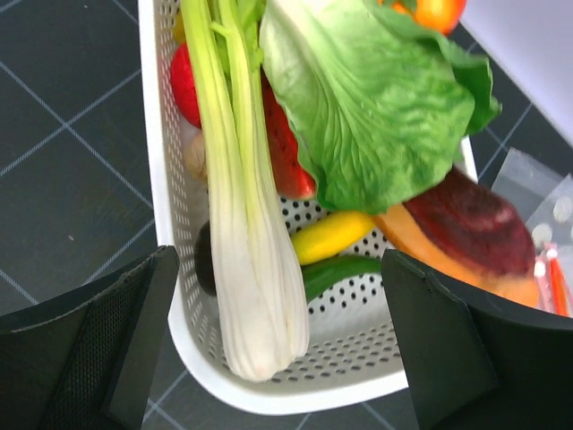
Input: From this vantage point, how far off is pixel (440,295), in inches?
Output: The depth is 3.8 inches.
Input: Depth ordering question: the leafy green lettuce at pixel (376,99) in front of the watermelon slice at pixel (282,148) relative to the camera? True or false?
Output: True
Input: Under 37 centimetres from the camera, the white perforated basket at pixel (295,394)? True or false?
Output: True
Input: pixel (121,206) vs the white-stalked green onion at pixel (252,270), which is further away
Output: Pixel (121,206), I'd say.
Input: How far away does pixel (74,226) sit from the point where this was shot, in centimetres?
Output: 27.0 centimetres, roughly.
